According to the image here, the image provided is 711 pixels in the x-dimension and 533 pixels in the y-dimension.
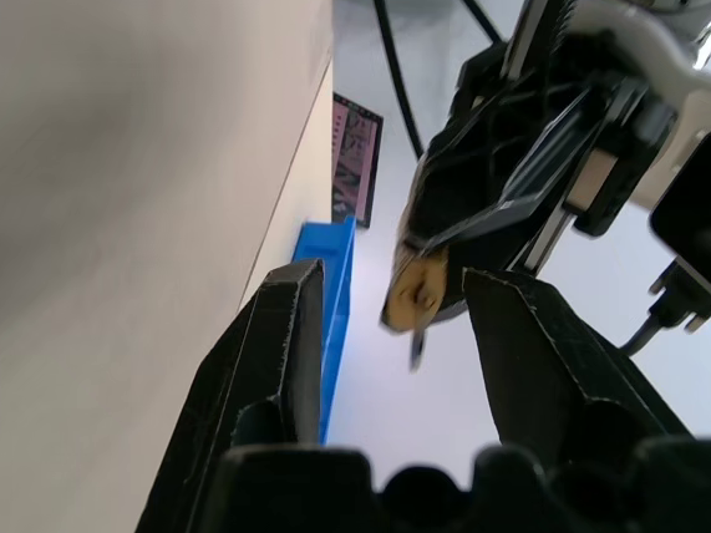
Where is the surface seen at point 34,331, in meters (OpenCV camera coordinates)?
(-0.106, 0.021, 0.164)

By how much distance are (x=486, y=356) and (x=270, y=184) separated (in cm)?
36.6

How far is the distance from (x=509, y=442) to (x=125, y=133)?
0.18m

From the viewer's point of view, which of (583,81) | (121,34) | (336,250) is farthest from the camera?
(336,250)

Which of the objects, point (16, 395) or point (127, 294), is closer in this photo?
point (16, 395)

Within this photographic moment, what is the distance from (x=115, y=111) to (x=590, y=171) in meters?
0.17

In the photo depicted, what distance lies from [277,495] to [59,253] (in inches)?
5.93

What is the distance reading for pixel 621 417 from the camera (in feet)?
0.21

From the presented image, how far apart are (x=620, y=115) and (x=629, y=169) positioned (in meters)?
0.01

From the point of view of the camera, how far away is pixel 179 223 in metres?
0.26

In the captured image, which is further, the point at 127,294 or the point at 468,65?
the point at 127,294

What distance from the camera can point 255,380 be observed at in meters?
0.07

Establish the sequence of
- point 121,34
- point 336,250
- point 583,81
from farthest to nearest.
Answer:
1. point 336,250
2. point 121,34
3. point 583,81

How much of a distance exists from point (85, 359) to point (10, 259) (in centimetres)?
6.2

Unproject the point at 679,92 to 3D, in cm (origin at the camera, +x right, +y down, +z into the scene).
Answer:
(9.3, -5.0, 13.9)

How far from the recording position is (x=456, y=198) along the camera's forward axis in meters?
0.10

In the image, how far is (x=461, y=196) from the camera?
0.330 ft

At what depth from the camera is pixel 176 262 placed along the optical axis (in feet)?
0.87

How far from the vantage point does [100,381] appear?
0.21 metres

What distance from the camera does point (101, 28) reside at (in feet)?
0.55

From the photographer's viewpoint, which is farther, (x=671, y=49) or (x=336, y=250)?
(x=336, y=250)

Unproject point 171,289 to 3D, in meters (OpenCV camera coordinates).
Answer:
(-0.098, 0.012, 0.266)

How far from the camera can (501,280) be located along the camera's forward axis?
91 millimetres
